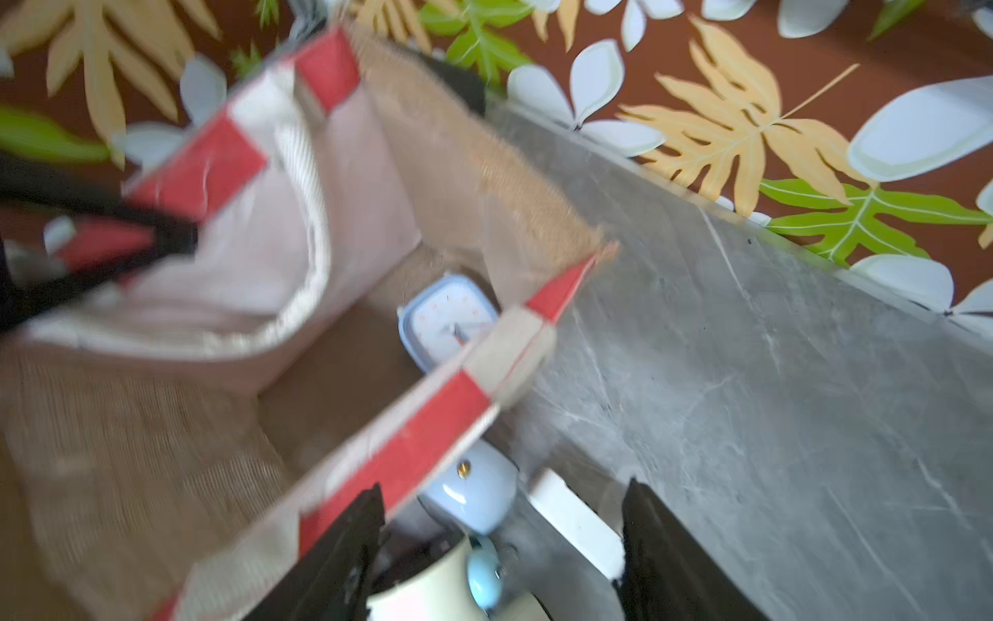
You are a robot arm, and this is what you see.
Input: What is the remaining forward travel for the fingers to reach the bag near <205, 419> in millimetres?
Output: 144 mm.
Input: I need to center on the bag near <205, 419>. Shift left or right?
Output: Left.
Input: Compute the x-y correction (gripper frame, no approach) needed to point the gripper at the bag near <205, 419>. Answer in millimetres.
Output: Left: 229 mm and down: 106 mm.
